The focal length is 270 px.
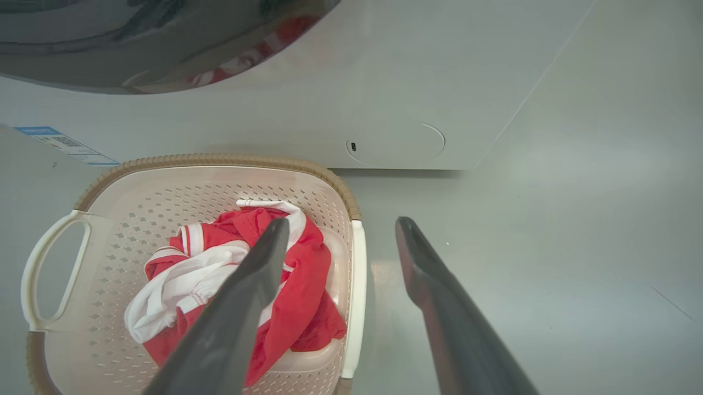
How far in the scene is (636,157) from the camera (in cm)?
33.0

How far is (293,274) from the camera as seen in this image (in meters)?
0.277

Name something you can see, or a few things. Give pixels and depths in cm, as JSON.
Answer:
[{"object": "basket", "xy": [219, 159], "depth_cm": 24.9}, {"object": "handle", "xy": [356, 285], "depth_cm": 18.8}]

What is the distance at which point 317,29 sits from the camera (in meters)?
0.175

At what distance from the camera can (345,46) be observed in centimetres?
18.7

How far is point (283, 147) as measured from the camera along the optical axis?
31.9cm

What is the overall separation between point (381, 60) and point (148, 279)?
331 millimetres

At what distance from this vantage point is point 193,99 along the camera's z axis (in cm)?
24.4

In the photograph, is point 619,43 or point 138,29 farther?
point 619,43

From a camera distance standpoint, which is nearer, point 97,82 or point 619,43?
point 97,82

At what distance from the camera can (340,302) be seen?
313mm

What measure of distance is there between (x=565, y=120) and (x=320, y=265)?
37.9cm

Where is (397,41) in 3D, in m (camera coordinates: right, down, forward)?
(0.030, -0.121, 0.181)

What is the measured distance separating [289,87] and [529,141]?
317 mm

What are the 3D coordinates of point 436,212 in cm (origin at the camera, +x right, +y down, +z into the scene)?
(10.7, -1.0, 34.9)

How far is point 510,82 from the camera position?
210 mm

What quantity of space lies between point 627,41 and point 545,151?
24.9 cm

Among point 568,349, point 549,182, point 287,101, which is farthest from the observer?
point 549,182
